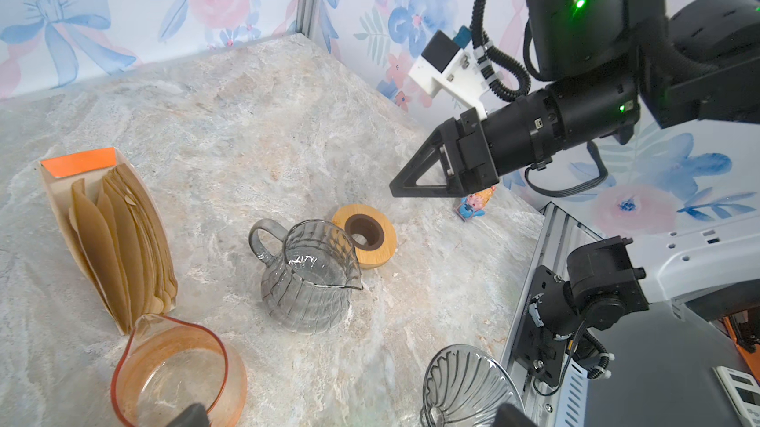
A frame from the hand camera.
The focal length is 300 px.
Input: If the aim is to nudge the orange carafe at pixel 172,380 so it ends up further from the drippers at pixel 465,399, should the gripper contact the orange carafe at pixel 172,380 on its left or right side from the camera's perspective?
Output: right
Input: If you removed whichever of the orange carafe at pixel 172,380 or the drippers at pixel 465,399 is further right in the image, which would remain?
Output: the orange carafe
